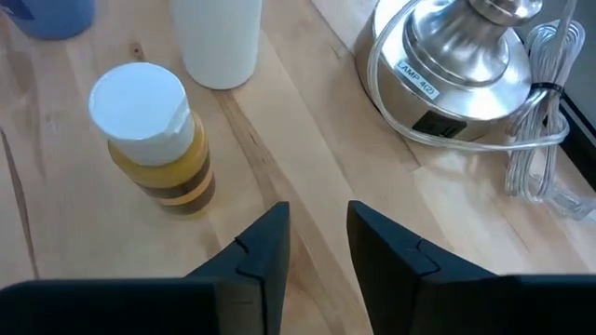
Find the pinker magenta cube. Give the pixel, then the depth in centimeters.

not visible

